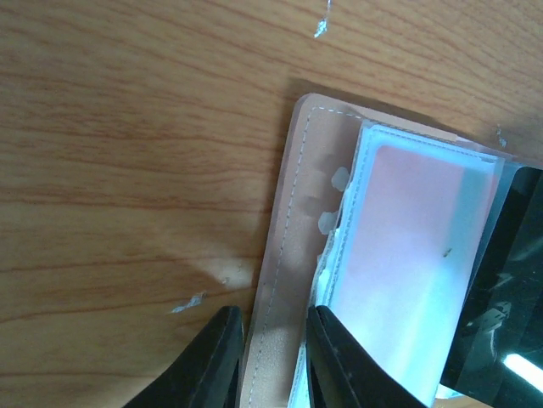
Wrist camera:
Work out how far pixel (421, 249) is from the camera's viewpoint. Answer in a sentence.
That's 11.3 cm.

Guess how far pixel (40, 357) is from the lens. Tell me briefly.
Somewhere near 7.8 cm.

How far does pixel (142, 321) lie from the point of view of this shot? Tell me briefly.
8.6 cm, roughly.

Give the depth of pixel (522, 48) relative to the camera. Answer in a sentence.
I'd estimate 12.3 cm.

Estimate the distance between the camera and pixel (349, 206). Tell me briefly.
Looks like 10.1 cm.

